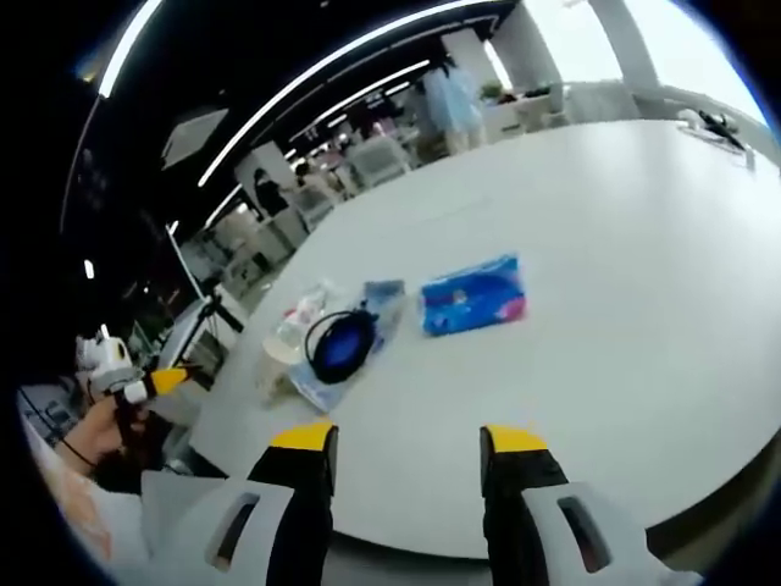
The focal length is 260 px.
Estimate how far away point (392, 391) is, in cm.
28.1
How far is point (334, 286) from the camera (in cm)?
54.3
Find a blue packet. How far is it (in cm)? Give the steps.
Pixel: (481, 296)
Endpoints: (423, 305), (520, 285)
Size in the image = √((520 - 423)² + (305 - 285)²) = 99 px
Actual size ≈ 12.4 cm
Depth = focal length · actual size / size in the image = 260 · 12.4 / 99 = 32.6 cm
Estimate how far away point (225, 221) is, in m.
4.170
